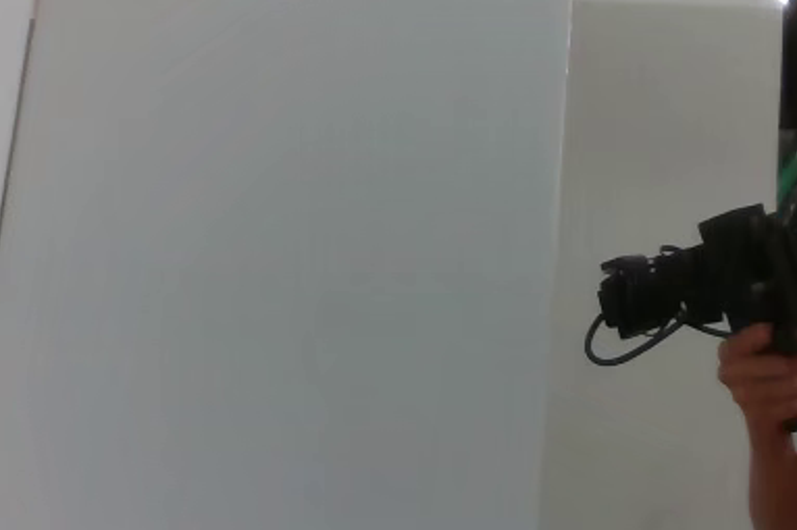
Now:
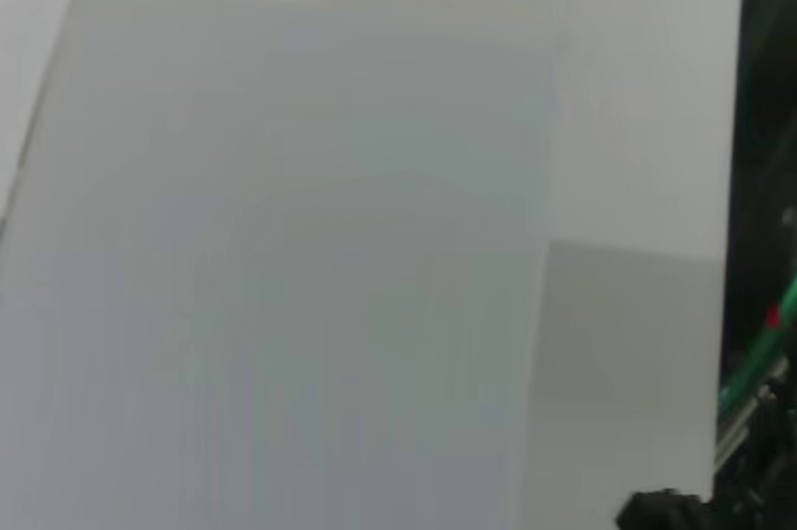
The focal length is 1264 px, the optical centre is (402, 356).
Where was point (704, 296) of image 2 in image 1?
[762, 47]
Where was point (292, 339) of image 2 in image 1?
[323, 119]
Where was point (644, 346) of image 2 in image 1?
[700, 104]
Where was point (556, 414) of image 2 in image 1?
[614, 182]
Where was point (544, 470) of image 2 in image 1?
[603, 240]
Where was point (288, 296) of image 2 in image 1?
[316, 75]
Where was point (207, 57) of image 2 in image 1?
out of view
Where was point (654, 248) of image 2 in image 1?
[708, 0]
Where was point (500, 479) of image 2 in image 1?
[535, 239]
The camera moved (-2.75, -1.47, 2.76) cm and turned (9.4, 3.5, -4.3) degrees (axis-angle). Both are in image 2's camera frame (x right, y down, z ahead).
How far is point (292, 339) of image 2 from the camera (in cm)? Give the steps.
In image 1: (323, 119)
Lens distortion: small
Without the rotation = (323, 119) rotated by (-9.4, -3.5, 4.3) degrees = (257, 320)
Parallax in x = 257 − 292 = -35 px
Pixels from centre = 257 − 402 = -145 px
Depth = (focal length × move right − pixels from centre × move ahead) / parallax = (1264 × (-2.75) − (-145) × 2.76) / (-35) = (-3476 − (-400.2)) / (-35) = -3075.8 / (-35) = 87.9 cm
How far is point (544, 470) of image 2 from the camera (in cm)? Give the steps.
In image 1: (603, 240)
Lens distortion: small
Without the rotation = (603, 240) rotated by (-9.4, -3.5, 4.3) degrees = (525, 460)
Parallax in x = 525 − 544 = -19 px
Pixels from centre = 525 − 402 = 123 px
Depth = (focal length × move right − pixels from centre × move ahead) / parallax = (1264 × (-2.75) − 123 × 2.76) / (-19) = (-3476 − 339.48) / (-19) = -3815.48 / (-19) = 200.8 cm
